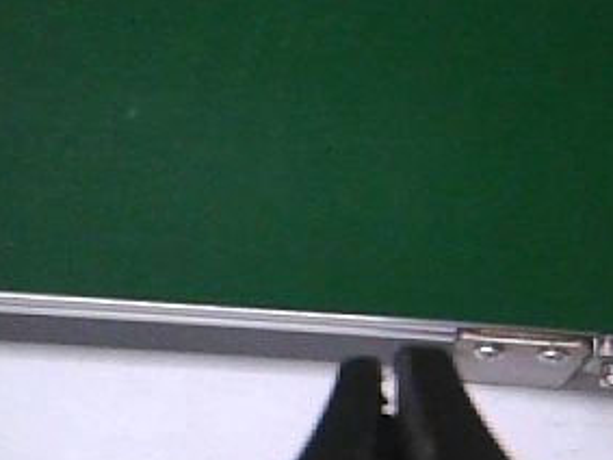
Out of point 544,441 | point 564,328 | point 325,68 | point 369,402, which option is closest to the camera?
point 369,402

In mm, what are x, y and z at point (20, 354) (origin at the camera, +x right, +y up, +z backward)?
(-87, -38, -342)

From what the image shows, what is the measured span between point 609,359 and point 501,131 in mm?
64

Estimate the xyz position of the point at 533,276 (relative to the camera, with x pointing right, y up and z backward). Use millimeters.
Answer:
(57, -12, -263)

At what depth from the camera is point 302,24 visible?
0.289 metres

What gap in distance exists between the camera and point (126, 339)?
31.4 centimetres

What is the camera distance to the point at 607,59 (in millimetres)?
279

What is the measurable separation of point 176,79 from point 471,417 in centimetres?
20.3

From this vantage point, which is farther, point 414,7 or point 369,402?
point 414,7

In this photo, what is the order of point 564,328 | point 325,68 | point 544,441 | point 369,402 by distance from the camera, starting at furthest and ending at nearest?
point 544,441
point 325,68
point 564,328
point 369,402

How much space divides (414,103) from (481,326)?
0.062 metres

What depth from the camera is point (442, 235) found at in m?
0.269

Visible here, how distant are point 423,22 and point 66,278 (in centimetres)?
11.5

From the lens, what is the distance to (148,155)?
283mm

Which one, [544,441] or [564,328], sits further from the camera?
[544,441]

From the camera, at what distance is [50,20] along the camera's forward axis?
0.296m

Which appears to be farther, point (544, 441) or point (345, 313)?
point (544, 441)

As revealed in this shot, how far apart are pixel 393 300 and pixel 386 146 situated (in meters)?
0.041

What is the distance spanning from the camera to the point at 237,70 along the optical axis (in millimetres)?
287

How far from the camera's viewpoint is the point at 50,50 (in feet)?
0.964

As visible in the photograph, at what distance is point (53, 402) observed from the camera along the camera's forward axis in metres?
0.336

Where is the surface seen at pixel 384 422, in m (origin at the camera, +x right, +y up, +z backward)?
(0.007, -0.018, -0.100)

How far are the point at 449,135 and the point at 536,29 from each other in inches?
1.54
